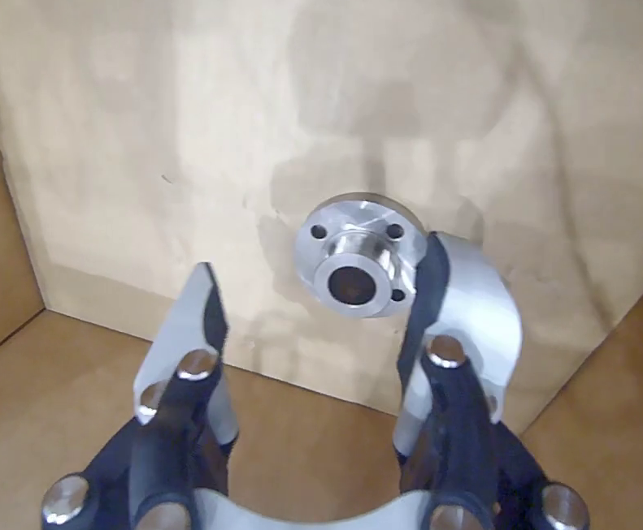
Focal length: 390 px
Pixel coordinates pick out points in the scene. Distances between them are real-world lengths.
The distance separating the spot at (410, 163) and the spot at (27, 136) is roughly 167 millimetres.
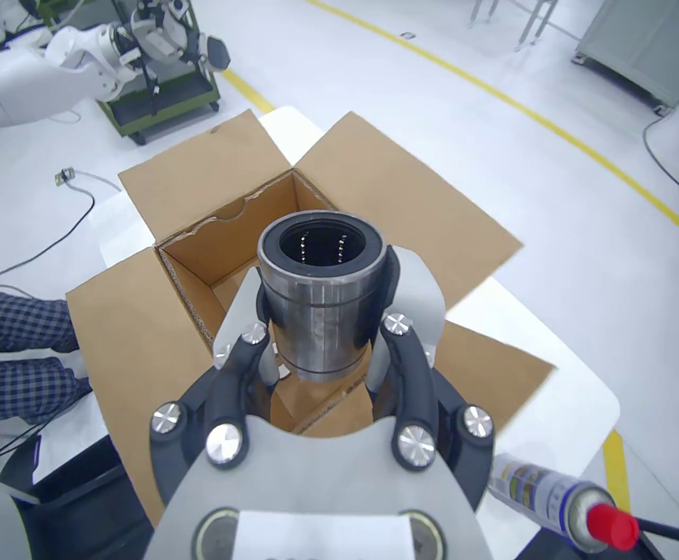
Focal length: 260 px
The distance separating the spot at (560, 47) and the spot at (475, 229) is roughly 3825 millimetres.
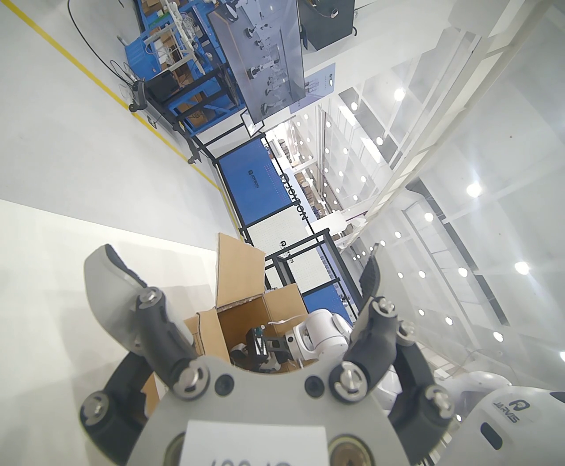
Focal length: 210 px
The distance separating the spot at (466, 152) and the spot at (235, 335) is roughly 5496 millimetres.
